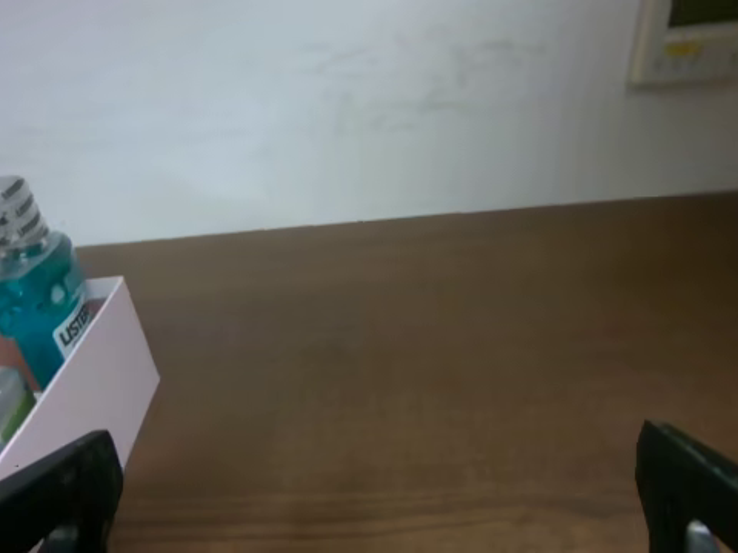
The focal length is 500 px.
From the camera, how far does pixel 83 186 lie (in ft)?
1.915

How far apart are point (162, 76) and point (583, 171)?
0.497m

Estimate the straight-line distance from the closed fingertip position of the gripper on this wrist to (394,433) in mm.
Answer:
239

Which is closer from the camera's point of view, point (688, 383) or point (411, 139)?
point (688, 383)

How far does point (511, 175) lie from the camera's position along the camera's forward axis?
0.607 meters

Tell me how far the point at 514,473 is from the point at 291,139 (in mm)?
426

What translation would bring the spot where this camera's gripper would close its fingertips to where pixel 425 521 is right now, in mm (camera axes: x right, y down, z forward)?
(32, 98, 174)

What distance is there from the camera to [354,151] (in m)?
0.581

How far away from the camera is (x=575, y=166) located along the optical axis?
60.5cm

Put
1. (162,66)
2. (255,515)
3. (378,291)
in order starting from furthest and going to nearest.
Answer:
(162,66) → (378,291) → (255,515)

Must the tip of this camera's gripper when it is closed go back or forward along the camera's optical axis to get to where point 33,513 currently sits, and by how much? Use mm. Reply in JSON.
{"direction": "back", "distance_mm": 29}

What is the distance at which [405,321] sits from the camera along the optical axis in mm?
432

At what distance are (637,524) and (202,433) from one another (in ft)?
0.984

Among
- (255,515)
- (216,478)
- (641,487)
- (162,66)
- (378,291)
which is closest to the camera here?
(641,487)

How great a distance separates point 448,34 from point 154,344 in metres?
0.423

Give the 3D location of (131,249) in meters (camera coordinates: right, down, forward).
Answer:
(-0.292, -0.033, 0.604)

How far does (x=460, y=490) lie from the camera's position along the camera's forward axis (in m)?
0.284

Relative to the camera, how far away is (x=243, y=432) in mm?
332

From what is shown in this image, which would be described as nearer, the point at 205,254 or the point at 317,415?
the point at 317,415

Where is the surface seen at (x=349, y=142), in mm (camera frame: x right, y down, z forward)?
(-22, -155, 575)

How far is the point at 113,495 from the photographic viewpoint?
8.5cm

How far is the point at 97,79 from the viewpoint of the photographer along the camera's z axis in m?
0.525

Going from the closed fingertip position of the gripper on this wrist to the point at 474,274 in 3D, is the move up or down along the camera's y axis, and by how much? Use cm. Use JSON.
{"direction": "up", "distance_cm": 3.7}

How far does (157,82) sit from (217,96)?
6.4 cm

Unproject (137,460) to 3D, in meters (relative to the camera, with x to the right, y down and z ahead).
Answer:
(-0.149, 0.119, 0.317)

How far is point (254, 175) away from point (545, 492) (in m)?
0.457

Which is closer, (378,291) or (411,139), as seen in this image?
(378,291)
